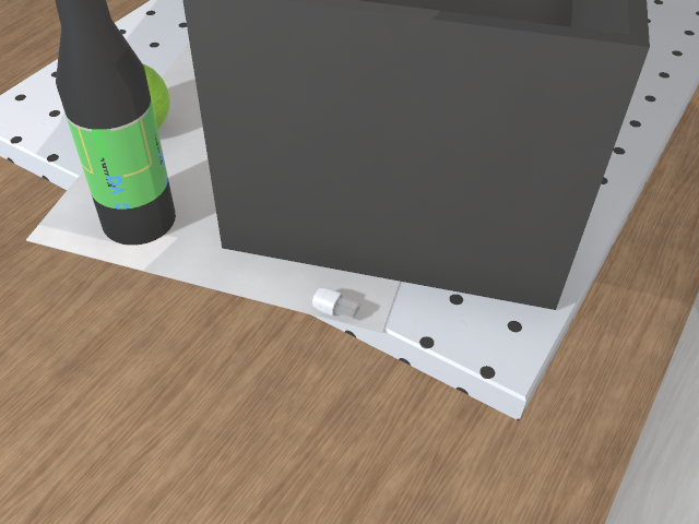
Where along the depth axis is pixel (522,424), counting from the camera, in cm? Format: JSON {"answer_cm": 132.1}
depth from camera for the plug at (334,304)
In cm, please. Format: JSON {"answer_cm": 54.0}
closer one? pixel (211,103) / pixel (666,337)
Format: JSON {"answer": "pixel (211,103)"}
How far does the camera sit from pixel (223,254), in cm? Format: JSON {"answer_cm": 58.9}
